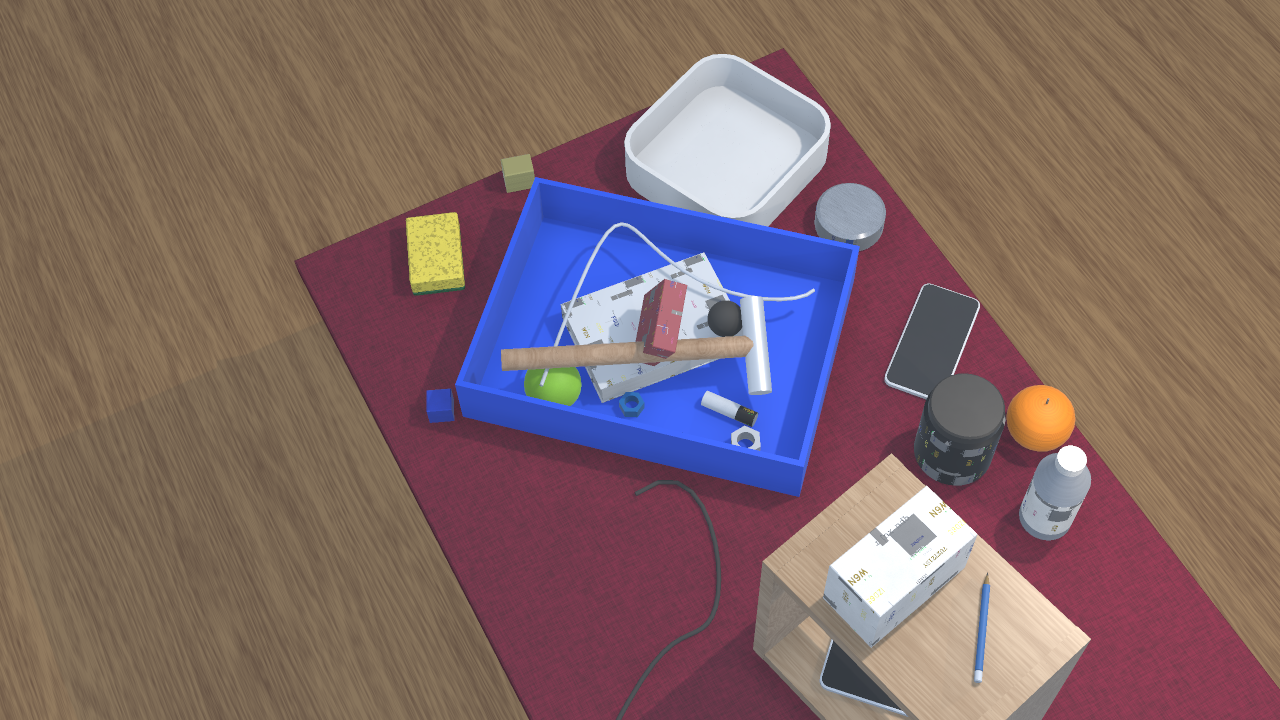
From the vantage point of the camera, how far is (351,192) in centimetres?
283.6

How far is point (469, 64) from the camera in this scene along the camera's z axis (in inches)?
117.32

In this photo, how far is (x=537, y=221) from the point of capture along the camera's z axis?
6.474 ft

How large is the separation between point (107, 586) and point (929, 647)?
4.853ft

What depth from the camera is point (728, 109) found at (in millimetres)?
2080

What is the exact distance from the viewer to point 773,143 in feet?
6.726

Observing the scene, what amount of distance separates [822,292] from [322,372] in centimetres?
103.9

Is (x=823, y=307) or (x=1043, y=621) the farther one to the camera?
(x=823, y=307)

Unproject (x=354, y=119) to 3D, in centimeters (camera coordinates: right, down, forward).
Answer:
(-52.1, -43.9, 292.0)

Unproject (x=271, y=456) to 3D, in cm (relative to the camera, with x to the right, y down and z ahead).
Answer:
(-59.2, 15.5, 257.1)

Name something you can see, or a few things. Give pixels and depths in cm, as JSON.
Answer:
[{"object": "can", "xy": [850, 215], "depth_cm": 195.1}, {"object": "jar", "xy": [959, 429], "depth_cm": 171.1}]

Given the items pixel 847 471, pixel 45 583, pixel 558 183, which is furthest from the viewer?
pixel 45 583

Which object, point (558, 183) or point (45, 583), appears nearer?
point (558, 183)

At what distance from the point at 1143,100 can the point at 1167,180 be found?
0.594 ft

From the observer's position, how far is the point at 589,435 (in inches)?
71.35

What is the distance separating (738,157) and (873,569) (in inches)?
30.26

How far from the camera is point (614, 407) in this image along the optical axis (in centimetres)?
185.9

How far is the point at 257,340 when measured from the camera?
8.803 feet
